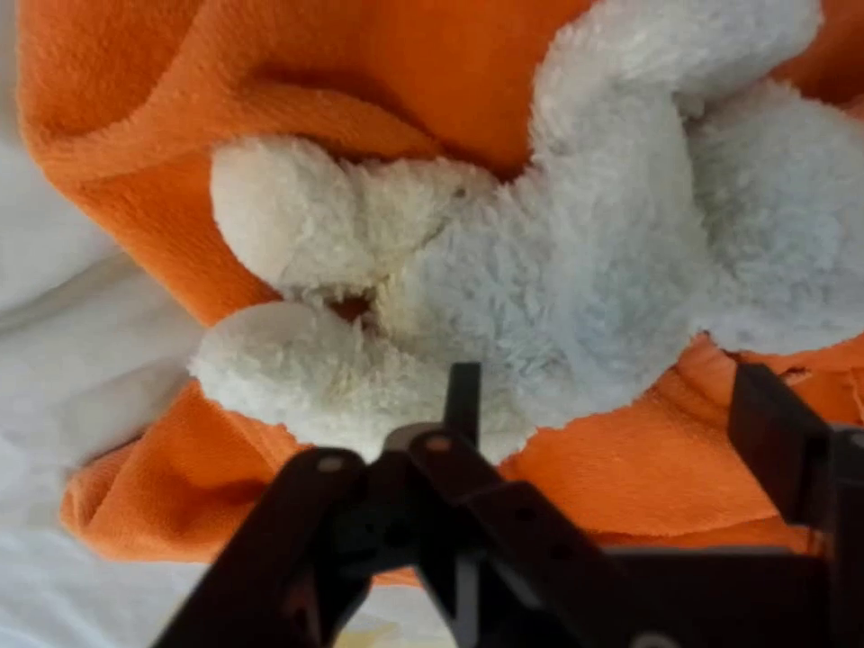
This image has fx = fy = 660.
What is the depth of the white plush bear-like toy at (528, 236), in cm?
16.8
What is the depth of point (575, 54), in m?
0.179
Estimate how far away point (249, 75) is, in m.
0.156
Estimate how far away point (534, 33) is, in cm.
19.5
